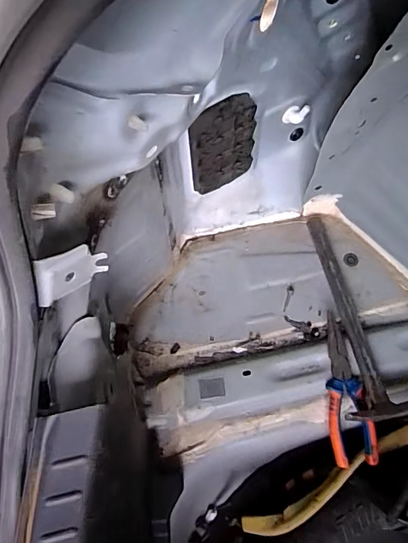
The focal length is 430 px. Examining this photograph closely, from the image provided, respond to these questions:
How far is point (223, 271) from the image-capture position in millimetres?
682

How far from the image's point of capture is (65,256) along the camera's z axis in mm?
294

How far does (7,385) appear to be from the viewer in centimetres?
33.2

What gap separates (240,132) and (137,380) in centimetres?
36.6

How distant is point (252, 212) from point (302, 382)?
28.0 centimetres

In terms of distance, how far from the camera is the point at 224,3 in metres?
0.285

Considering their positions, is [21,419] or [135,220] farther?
[135,220]

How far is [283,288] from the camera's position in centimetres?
66.4

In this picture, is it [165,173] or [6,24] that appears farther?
[165,173]

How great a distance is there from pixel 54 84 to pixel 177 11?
0.090 m

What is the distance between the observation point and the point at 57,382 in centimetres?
38.5

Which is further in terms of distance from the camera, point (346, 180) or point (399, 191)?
point (346, 180)

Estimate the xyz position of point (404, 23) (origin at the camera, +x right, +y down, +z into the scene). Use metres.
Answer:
(0.182, -0.226, 0.389)

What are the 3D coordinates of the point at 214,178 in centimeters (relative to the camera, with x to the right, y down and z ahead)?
(1.6, -13.6, 62.3)

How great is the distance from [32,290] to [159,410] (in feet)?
1.149

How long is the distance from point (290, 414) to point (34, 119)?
0.497m

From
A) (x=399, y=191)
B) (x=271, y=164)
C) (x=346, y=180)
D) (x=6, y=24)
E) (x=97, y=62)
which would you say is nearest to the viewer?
(x=6, y=24)

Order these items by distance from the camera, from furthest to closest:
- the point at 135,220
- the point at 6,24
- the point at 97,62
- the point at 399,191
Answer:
the point at 399,191, the point at 135,220, the point at 97,62, the point at 6,24

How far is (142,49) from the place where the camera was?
0.878 feet

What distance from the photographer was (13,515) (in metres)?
0.340

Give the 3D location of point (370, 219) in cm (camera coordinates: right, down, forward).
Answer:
(25.7, -8.1, 66.3)

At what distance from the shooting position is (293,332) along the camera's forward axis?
638 millimetres

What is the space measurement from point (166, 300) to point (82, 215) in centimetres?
32.5
